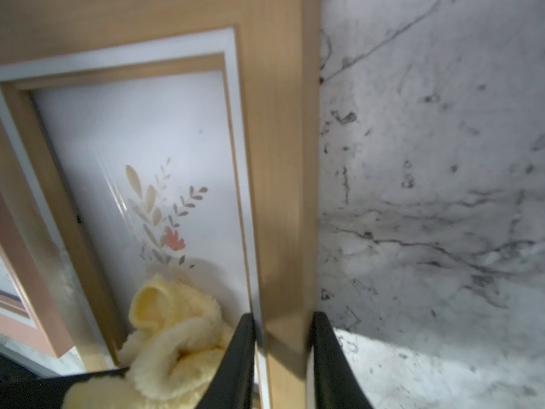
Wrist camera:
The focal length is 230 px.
point (154, 283) distance to camera (inches) = 4.3
deeper of point (93, 338) and point (463, 168) = point (93, 338)
camera-to-point (230, 175) distance (inches) = 3.2
depth at point (420, 334) (inches) = 3.2
more distant of point (319, 211) / point (455, 124) = point (319, 211)
estimated 3D distance, point (93, 338) to point (319, 211) (inches) = 5.6
